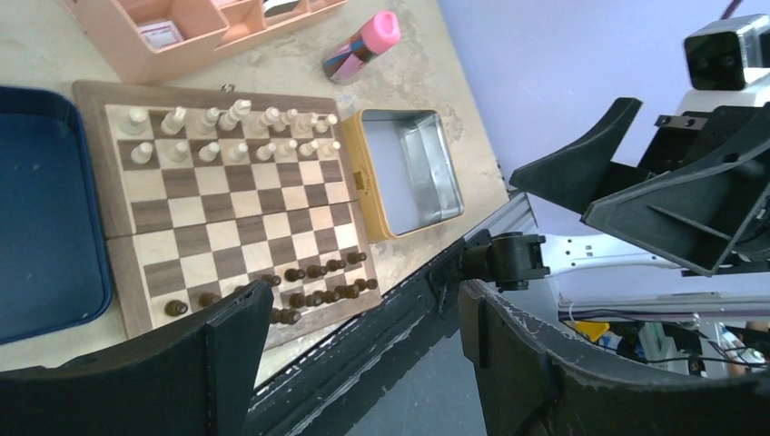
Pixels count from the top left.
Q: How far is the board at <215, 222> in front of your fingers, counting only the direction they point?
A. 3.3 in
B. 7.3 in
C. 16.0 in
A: B
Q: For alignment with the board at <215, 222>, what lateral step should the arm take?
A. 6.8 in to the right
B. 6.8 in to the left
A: B
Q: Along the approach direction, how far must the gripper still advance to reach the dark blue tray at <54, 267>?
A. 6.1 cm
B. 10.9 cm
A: B
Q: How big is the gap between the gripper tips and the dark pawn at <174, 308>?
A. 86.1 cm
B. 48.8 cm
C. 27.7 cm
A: C
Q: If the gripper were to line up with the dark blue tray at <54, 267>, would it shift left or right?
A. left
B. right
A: A
